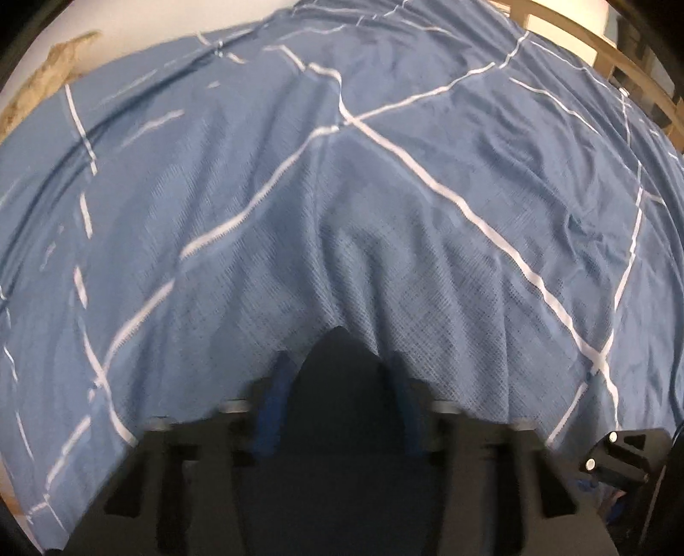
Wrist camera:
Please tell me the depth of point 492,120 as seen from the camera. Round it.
Roughly 21 centimetres.
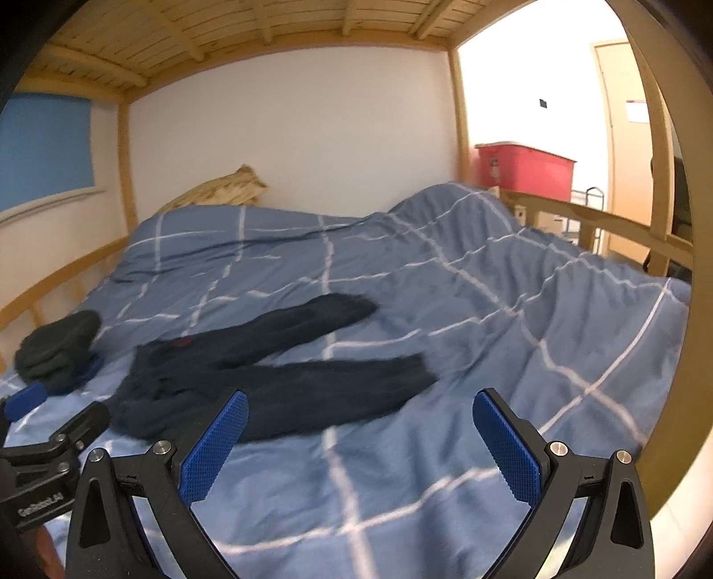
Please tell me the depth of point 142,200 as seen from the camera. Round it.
Roughly 110 centimetres.
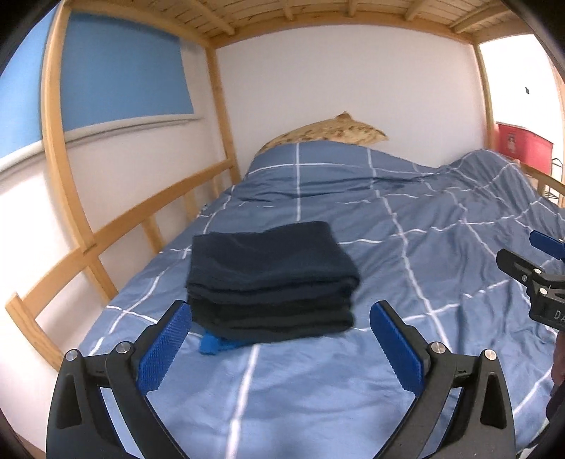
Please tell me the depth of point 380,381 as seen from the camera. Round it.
Roughly 23 centimetres.
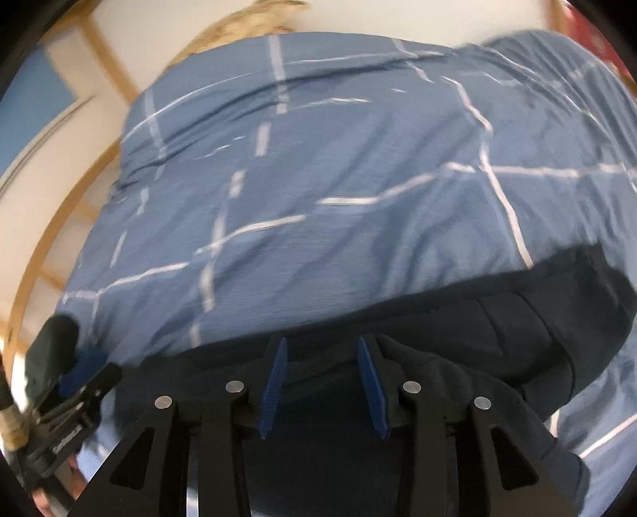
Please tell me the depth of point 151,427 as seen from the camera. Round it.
Roughly 5 centimetres.
